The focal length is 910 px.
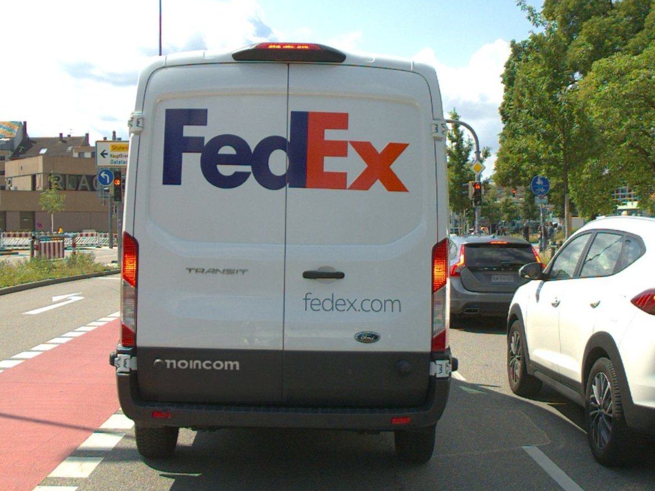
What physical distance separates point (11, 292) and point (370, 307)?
53.2 feet

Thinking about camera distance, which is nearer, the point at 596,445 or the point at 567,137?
the point at 596,445

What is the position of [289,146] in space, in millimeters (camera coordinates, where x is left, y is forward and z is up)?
(218, 5195, 543)

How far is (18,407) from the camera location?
25.4 ft

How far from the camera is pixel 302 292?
16.8ft

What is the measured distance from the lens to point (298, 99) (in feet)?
17.2

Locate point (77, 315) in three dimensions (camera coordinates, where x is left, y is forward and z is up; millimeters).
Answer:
(4295, 15503, -1145)

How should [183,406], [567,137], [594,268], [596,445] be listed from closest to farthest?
[183,406] < [596,445] < [594,268] < [567,137]

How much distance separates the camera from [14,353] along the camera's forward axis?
1083 centimetres

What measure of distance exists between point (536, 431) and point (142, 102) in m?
4.00

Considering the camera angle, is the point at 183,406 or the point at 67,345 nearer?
the point at 183,406

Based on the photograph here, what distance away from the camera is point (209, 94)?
5249 mm

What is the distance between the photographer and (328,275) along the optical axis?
16.7ft

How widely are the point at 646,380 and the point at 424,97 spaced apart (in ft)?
7.15

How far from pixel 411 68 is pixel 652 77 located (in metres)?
27.5

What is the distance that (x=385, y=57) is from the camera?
5.27m

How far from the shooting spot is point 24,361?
1029 centimetres

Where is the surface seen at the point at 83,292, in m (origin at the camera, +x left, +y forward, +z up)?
(5.52, 20.43, -1.01)

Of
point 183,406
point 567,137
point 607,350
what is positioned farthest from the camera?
point 567,137

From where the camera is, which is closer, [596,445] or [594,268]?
[596,445]

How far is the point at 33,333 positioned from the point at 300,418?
8779 millimetres

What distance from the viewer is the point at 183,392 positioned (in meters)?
5.07

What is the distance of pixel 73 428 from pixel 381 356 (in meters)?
3.07
